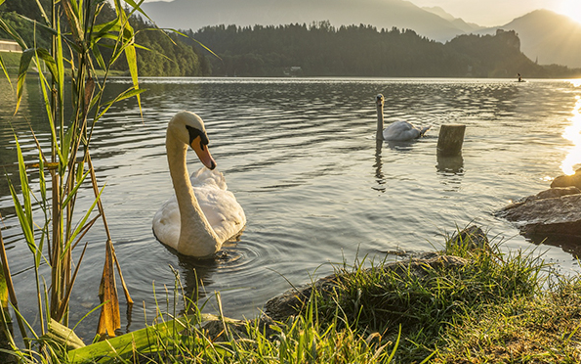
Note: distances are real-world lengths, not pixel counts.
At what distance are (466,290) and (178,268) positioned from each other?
3475mm

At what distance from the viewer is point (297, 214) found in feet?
25.1

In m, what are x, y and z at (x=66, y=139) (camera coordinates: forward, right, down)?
(2.56, -1.25, -0.24)

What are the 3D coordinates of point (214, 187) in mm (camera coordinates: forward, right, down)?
(7251, -1221, 83)

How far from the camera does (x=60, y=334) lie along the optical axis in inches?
106

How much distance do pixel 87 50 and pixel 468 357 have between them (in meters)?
2.80

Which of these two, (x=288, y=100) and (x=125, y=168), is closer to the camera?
(x=125, y=168)

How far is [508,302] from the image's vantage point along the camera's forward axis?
11.1 ft

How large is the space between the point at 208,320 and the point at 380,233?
399 cm

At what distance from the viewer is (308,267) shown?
557 cm

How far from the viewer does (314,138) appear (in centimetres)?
1664

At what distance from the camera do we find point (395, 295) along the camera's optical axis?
3.42 metres

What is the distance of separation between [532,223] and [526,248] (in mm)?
1295

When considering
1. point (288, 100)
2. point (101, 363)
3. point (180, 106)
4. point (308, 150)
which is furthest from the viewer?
point (288, 100)

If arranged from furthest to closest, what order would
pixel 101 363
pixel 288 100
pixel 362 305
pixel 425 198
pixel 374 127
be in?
pixel 288 100, pixel 374 127, pixel 425 198, pixel 362 305, pixel 101 363

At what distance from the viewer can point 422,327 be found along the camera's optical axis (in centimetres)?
319

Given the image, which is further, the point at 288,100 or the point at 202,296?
the point at 288,100

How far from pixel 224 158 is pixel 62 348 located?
10346mm

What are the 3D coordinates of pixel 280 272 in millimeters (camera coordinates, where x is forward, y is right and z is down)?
(5501, -116, 1099)

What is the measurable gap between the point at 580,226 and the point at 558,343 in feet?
14.1

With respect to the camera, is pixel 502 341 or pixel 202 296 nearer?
pixel 502 341

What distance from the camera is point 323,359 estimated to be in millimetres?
2144

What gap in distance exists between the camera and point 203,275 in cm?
541
